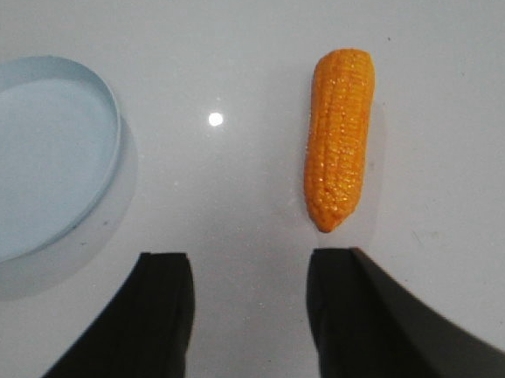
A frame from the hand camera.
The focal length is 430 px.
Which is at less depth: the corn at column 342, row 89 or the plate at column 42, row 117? corn
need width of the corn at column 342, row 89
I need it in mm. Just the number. 38
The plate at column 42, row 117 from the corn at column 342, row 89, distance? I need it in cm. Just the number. 25.0
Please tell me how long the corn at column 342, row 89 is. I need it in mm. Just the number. 129
